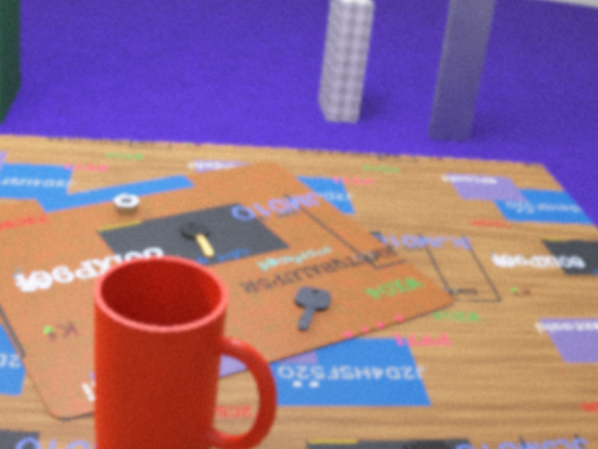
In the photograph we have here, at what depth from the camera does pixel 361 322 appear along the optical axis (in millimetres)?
611

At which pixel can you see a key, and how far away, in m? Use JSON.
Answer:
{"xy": [310, 304], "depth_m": 0.617}

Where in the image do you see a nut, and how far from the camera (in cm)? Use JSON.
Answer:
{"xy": [126, 204], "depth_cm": 70.4}

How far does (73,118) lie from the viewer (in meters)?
2.51

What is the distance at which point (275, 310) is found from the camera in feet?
2.00

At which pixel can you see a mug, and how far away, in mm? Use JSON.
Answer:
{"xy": [165, 371], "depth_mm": 401}

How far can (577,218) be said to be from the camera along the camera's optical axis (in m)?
0.82

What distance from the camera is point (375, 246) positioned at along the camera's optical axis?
0.72 metres

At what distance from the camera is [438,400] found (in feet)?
1.78

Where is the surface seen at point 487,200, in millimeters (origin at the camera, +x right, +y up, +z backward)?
(193, 23, -832)

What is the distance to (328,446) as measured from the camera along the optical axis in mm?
492

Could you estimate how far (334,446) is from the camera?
49.3cm
